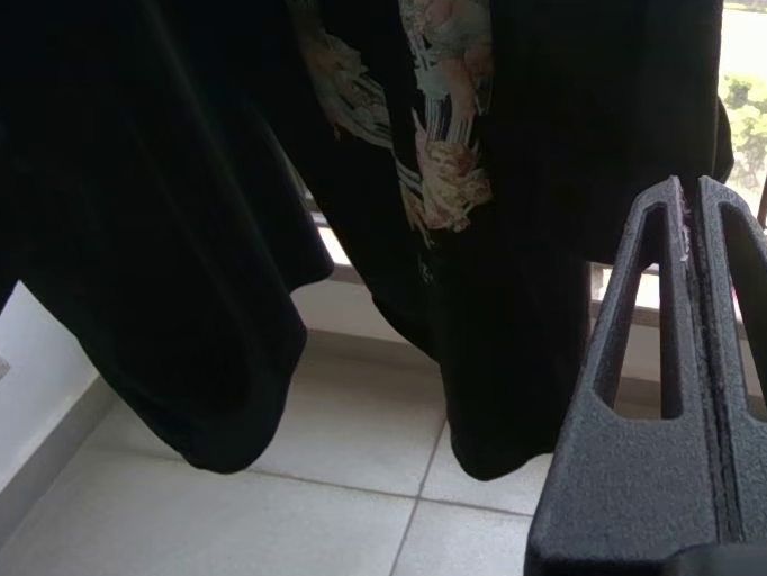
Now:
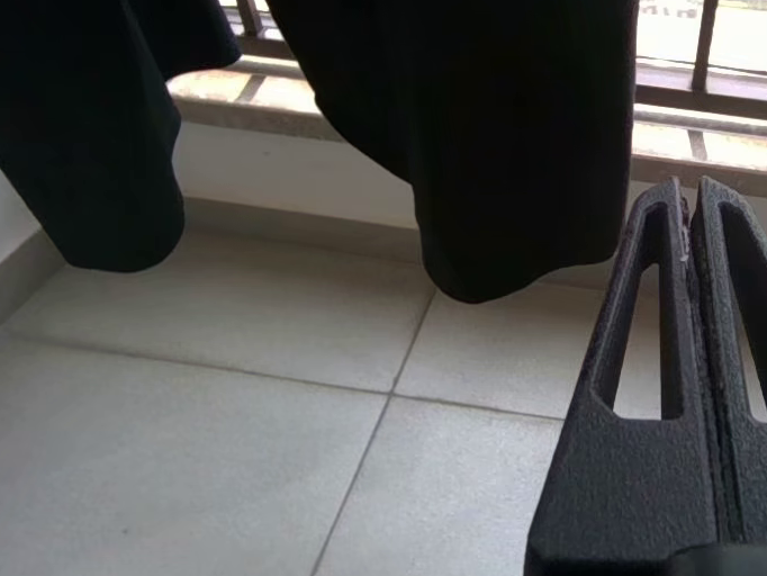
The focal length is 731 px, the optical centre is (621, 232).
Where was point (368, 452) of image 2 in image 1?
[400, 552]
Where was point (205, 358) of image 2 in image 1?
[262, 466]
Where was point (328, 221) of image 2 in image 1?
[362, 340]
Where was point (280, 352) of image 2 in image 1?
[324, 460]
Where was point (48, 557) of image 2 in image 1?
out of view
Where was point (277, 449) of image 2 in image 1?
[325, 549]
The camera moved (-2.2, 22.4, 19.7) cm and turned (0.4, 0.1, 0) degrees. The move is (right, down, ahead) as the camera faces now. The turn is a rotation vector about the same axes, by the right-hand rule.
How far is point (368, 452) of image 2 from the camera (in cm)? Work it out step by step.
Same point in image 1: (400, 552)
Lens distortion: small
Without the rotation = (400, 552) rotated by (-0.4, -0.1, 0) degrees = (398, 558)
Parallax in y = 558 - 452 = 106 px
Pixels from centre = 558 - 232 = 326 px
Depth = (focal length × move down - pixels from centre × move ahead) / parallax = (731 × 22.4 - 326 × 19.7) / 106 = (16374.4 - 6422.2) / 106 = 9952.2 / 106 = 93.9 cm
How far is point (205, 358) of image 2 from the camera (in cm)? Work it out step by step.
Same point in image 1: (262, 466)
Lens distortion: small
Without the rotation = (262, 466) rotated by (-0.4, -0.1, 0) degrees = (260, 472)
Parallax in y = 472 - 358 = 114 px
Pixels from centre = 472 - 232 = 240 px
Depth = (focal length × move down - pixels from centre × move ahead) / parallax = (731 × 22.4 - 240 × 19.7) / 114 = (16374.4 - 4728) / 114 = 11646.4 / 114 = 102.2 cm
